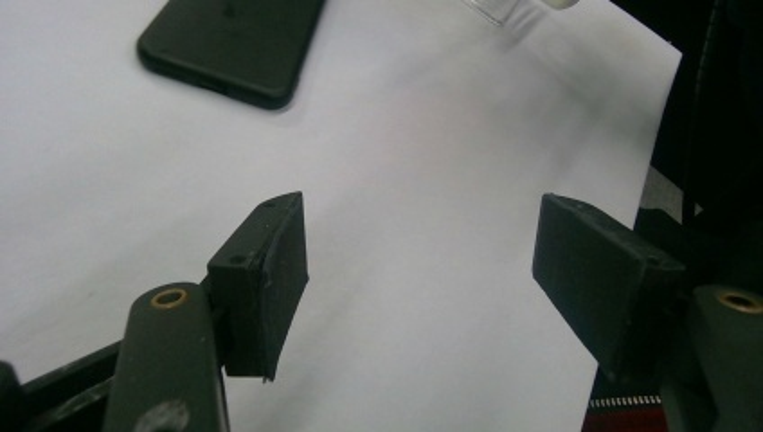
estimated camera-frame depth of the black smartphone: 210 mm
